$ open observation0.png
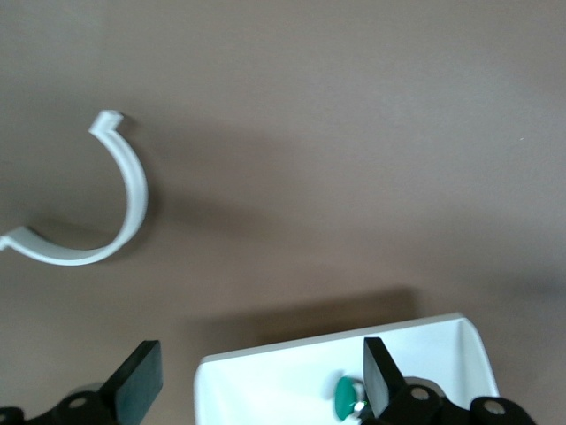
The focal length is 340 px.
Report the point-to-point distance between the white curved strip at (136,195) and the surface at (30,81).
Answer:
~5.7 inches.
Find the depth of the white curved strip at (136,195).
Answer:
~13.6 inches.
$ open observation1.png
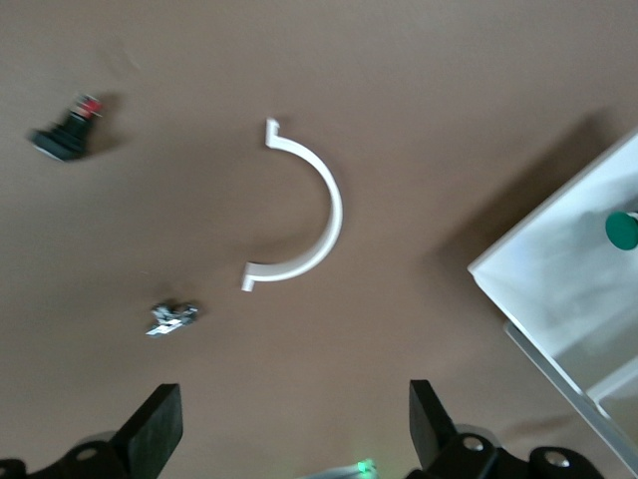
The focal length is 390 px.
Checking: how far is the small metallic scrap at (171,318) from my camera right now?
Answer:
~17.9 inches.
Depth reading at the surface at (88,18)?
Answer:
~13.3 inches.
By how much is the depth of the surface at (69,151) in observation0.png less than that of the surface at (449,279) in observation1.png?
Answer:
5.8 inches.
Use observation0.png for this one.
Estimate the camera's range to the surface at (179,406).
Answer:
~17.1 inches.
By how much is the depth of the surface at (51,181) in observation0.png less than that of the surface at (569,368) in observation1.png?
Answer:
2.5 inches.
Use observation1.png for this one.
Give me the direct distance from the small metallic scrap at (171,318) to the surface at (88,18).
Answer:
~12.2 inches.
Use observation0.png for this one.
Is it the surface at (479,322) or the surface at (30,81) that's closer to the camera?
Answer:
The surface at (30,81).
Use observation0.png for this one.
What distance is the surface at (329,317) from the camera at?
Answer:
~15.7 inches.
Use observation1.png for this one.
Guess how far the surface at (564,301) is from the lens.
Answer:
~17.2 inches.
